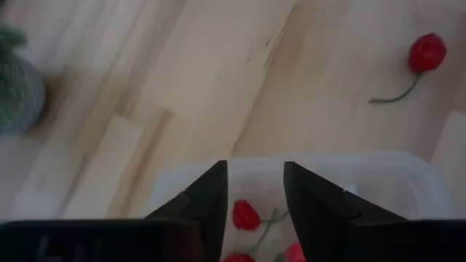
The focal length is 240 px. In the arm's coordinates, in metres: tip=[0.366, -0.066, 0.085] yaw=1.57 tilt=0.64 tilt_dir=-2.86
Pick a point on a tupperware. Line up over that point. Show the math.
Tupperware: at (378, 178)
Where the gripper would land: (269, 184)
Gap right in the image: about 0.082 m
Gap up in the image: about 0.002 m
Image right, in the arm's axes = (cos(yaw), sin(yaw)) = (cos(1.57), sin(1.57)) = (0.001, 1.000)
Image up, in the arm's axes = (-sin(yaw), cos(yaw)) = (-1.000, 0.001)
Move = gap right * image right + gap up * image up = 0.082 * (0.001, 1.000) + 0.002 * (-1.000, 0.001) = (-0.002, 0.082) m
Target = tip + move = (0.366, -0.066) + (-0.002, 0.082) = (0.364, 0.016) m
Length of the move = sqrt((-0.002)^2 + 0.082^2) = 0.082 m
Lined up before the move (within 0.02 m)? 0.082 >= 0.02, so no
